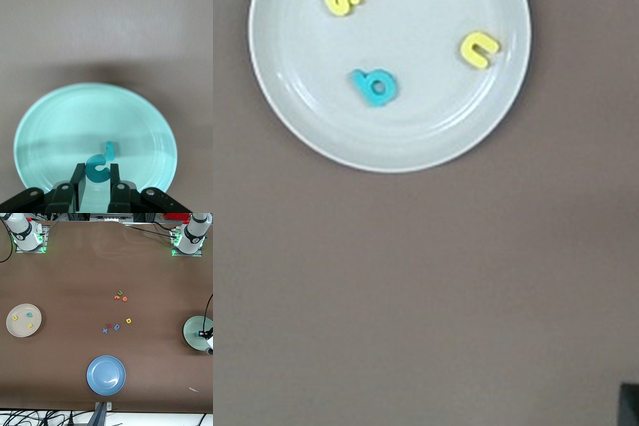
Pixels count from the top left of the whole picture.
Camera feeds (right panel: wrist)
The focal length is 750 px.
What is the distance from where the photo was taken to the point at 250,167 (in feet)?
1.902

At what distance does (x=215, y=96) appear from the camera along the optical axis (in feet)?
1.839

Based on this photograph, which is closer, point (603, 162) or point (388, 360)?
point (603, 162)

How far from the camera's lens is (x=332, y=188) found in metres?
0.583

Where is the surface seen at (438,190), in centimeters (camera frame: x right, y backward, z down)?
(1.0, -58.0, -1.8)

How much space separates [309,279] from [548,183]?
8.08 inches

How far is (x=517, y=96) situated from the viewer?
0.550 meters

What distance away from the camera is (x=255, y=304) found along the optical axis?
62.1 cm

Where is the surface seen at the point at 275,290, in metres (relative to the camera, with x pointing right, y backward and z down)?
(-0.121, -0.616, 0.061)

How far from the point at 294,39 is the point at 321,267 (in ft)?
0.605

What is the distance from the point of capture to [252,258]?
1.990ft

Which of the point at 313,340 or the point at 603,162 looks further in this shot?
the point at 313,340

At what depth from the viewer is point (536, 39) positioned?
53.4cm

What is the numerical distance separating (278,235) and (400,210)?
3.88 inches

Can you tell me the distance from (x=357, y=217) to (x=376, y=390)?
155 mm

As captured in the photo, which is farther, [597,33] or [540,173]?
[540,173]

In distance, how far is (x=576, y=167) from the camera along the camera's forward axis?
0.568 meters

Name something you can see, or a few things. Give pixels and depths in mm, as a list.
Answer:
- beige plate [413,127]: 556 mm
